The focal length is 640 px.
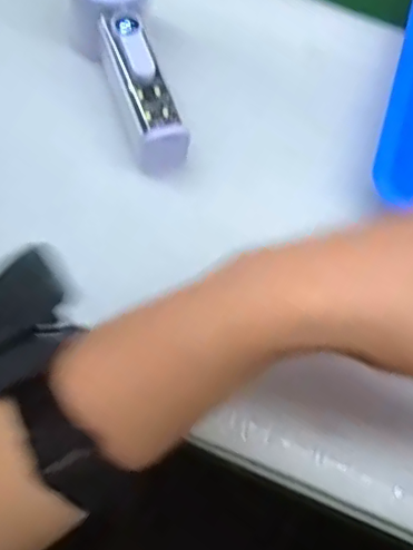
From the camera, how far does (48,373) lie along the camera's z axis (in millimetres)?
255

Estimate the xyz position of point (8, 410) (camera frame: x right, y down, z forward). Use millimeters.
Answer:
(-78, 53, 256)

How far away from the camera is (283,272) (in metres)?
0.252

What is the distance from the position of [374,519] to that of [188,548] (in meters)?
0.548

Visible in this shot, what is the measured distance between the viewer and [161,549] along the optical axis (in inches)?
31.53

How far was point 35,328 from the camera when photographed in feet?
0.832

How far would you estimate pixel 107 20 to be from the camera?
0.394m

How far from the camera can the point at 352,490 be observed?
12.77 inches

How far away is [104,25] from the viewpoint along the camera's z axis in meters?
0.396

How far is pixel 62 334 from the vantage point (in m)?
0.259

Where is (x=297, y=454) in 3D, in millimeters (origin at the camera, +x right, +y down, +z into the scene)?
(46, 91, 329)

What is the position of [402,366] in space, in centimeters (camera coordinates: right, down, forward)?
(7.7, 3.6, 25.4)

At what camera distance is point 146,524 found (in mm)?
796

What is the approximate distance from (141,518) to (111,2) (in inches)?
24.19
